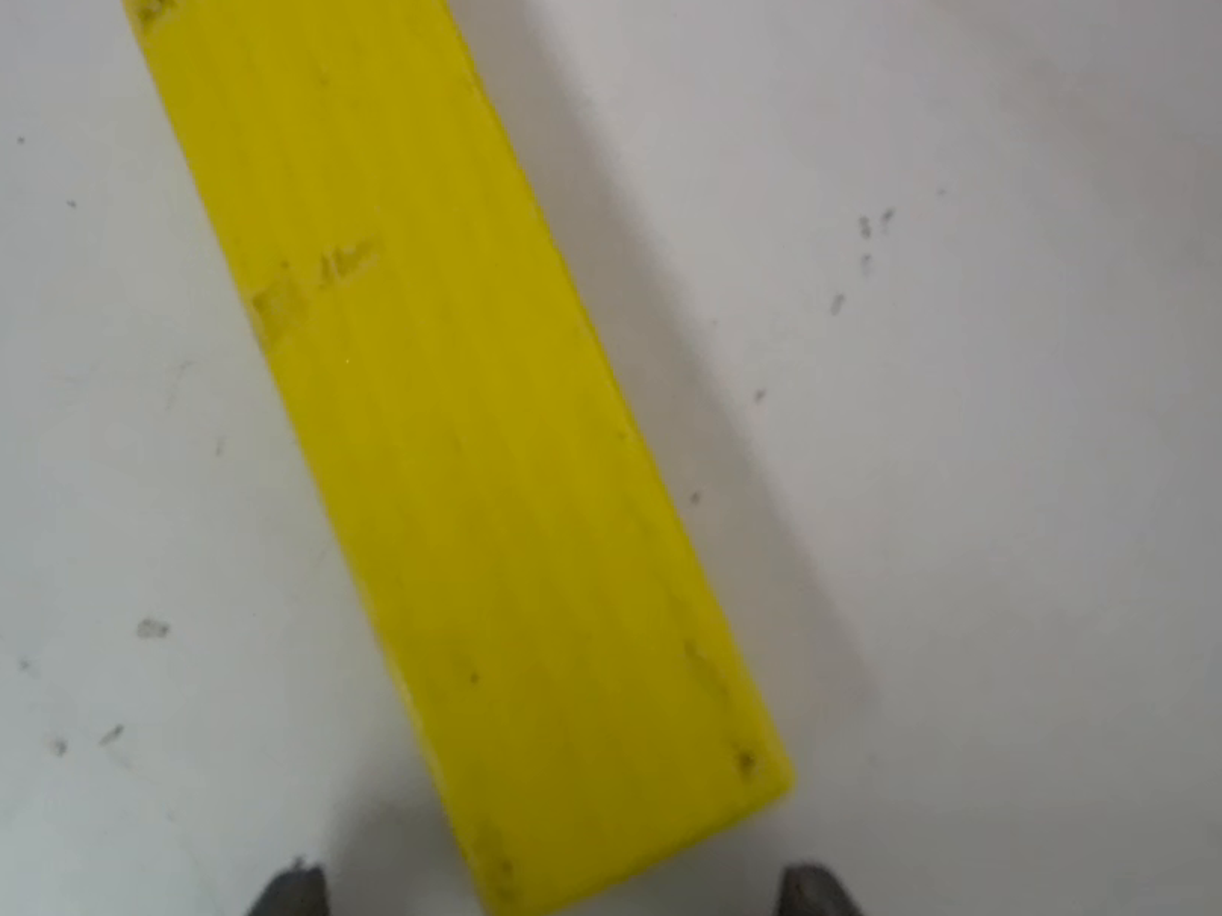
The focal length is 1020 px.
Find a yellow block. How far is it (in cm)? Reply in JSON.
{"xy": [598, 736], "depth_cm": 8.6}
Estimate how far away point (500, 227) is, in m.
0.092
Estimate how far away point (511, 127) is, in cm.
10.7
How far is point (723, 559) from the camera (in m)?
0.102
